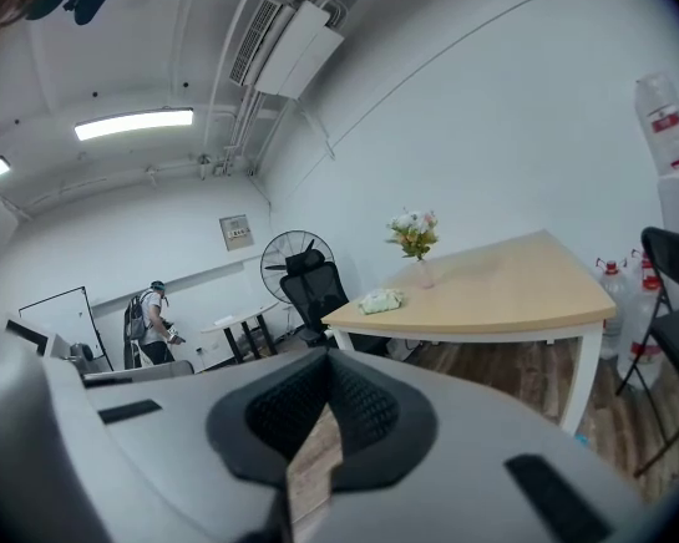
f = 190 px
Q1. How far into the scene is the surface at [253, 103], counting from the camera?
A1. 1607 millimeters

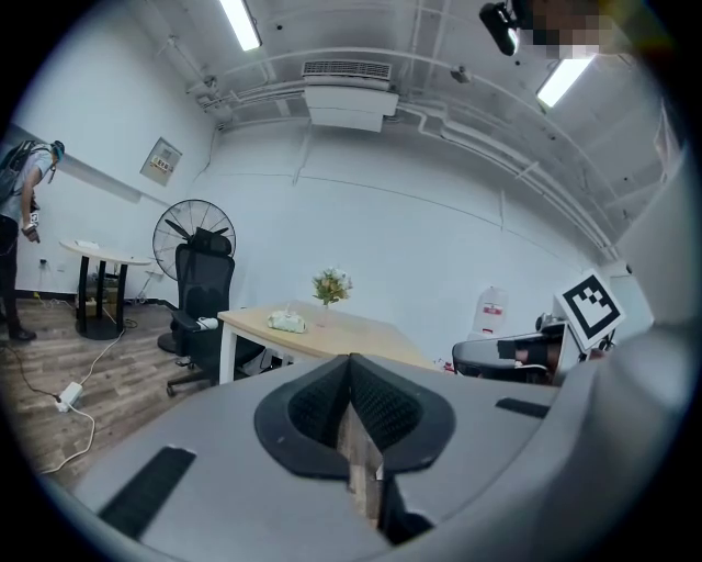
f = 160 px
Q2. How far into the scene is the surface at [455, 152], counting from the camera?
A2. 1711 millimeters

